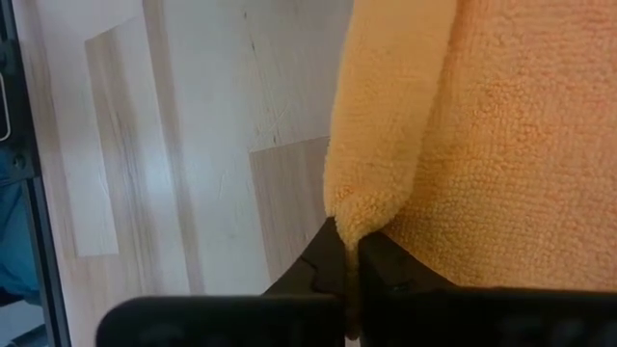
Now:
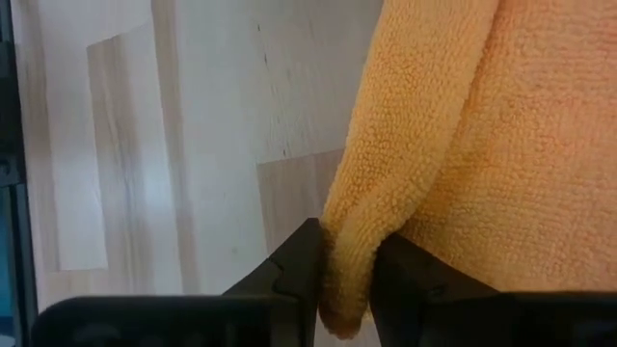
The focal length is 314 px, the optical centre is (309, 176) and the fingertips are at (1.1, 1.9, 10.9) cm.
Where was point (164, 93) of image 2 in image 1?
[159, 84]
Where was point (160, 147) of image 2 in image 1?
[158, 139]
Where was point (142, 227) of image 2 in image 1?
[147, 217]
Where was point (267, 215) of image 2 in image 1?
[261, 203]
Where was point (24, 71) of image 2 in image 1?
[30, 69]
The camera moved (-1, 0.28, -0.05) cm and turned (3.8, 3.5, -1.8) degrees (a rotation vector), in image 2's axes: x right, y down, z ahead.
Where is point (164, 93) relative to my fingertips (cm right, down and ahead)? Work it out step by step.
Same point in image 1: (159, 84)
Lens distortion: small
Without the rotation = (159, 84) rotated by (-3.8, -3.5, 1.8) degrees = (140, 99)
Disparity in x = 140 - 164 = -24 px
Pixels from centre = 140 - 309 = -169 px
Depth = (focal length * move right - pixels from centre * move ahead) / disparity = (314 * (-1) - (-169) * (-0.05)) / (-24) = (-314 - 8.45) / (-24) = -322.45 / (-24) = 13.4 cm
Right of the camera = (x - centre x) * depth / focal length = (164 - 309) * 13.4 / 314 = -6.2 cm
Down from the camera = (y - centre y) * depth / focal length = (93 - 176) * 13.4 / 314 = -3.5 cm
From the fingertips = (right, down, depth) - fingertips = (-6.2, -3.5, 13.4) - (1.1, 1.9, 10.9) = (-7.3, -5.4, 2.5) cm
Between the fingers? no
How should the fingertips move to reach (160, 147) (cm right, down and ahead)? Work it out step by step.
Same point in image 1: (158, 139)
Lens distortion: small
Without the rotation = (158, 139) rotated by (-3.8, -3.5, 1.8) degrees = (136, 154)
Disparity in x = 136 - 160 = -24 px
Pixels from centre = 136 - 309 = -173 px
Depth = (focal length * move right - pixels from centre * move ahead) / disparity = (314 * (-1) - (-173) * (-0.05)) / (-24) = (-314 - 8.65) / (-24) = -322.65 / (-24) = 13.4 cm
Right of the camera = (x - centre x) * depth / focal length = (160 - 309) * 13.4 / 314 = -6.4 cm
Down from the camera = (y - centre y) * depth / focal length = (147 - 176) * 13.4 / 314 = -1.2 cm
From the fingertips = (right, down, depth) - fingertips = (-6.4, -1.2, 13.4) - (1.1, 1.9, 10.9) = (-7.5, -3.1, 2.5) cm
Between the fingers? no
